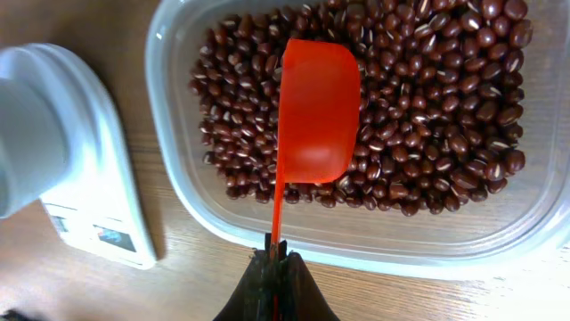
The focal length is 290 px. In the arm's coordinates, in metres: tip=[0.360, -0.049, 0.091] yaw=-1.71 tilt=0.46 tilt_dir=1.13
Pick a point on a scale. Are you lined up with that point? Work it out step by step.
Scale: pixel (90, 199)
Spot straight below the gripper: (329, 203)
Error right in the image ≈ -0.250 m
Error up in the image ≈ -0.060 m
Image right, in the arm's axes = (cos(yaw), sin(yaw)) = (cos(-1.71), sin(-1.71)) = (-0.139, -0.990)
Image up, in the arm's axes = (-sin(yaw), cos(yaw)) = (0.990, -0.139)
Move = error right · image right + error up · image up = -0.250 · (-0.139, -0.990) + (-0.060) · (0.990, -0.139) = (-0.025, 0.256) m
Goal = tip + move = (0.360, -0.049) + (-0.025, 0.256) = (0.335, 0.207) m
Distance to move = √((-0.025)² + 0.256²) = 0.257 m
Lined up (within 0.02 m)? 0.257 ≥ 0.02, so no
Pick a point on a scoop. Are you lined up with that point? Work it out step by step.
Scoop: pixel (319, 101)
Spot straight below the gripper: (329, 203)
Error right in the image ≈ 0.003 m
Error up in the image ≈ 0.052 m
Image right, in the arm's axes = (cos(yaw), sin(yaw)) = (cos(-1.71), sin(-1.71)) = (-0.139, -0.990)
Image up, in the arm's axes = (-sin(yaw), cos(yaw)) = (0.990, -0.139)
Move = error right · image right + error up · image up = 0.003 · (-0.139, -0.990) + 0.052 · (0.990, -0.139) = (0.051, -0.010) m
Goal = tip + move = (0.360, -0.049) + (0.051, -0.010) = (0.411, -0.059) m
Distance to move = √(0.051² + (-0.010)²) = 0.052 m
Lined up (within 0.02 m)? 0.052 ≥ 0.02, so no
